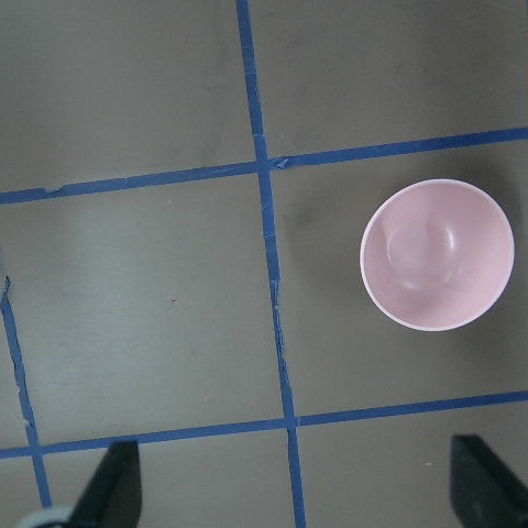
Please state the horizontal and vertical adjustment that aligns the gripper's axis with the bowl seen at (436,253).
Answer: 144 mm right, 39 mm up
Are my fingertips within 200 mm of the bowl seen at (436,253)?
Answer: Nope
